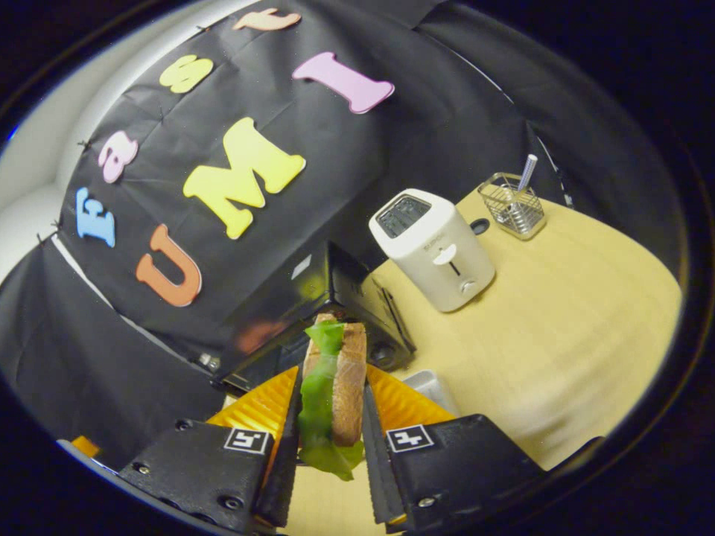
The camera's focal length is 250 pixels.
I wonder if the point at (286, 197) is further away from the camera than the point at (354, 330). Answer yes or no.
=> Yes
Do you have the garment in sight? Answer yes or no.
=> No
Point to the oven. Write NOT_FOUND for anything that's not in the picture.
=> (318, 298)
